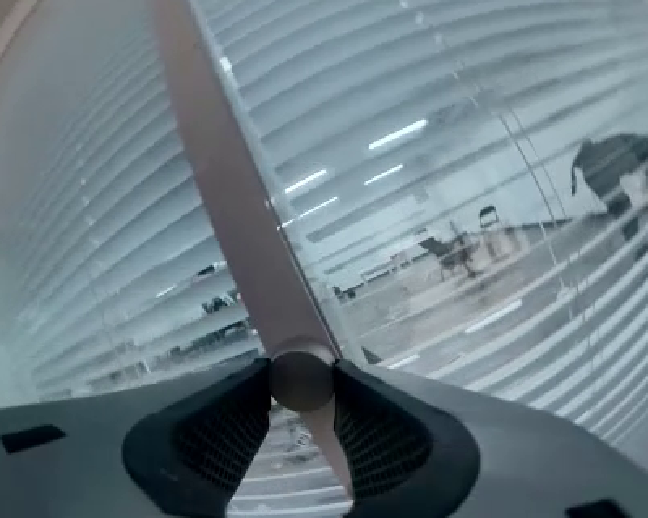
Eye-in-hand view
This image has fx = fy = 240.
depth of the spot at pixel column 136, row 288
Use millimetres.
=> Maybe 156 mm.
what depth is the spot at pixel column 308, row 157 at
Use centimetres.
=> Maybe 12.8 cm.
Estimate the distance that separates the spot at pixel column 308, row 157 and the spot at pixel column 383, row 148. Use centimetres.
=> 4.1 cm
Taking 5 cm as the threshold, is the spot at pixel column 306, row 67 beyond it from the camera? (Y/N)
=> Y
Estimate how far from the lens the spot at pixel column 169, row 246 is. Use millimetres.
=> Its depth is about 149 mm.
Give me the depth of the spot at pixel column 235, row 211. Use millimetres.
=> About 121 mm from the camera.
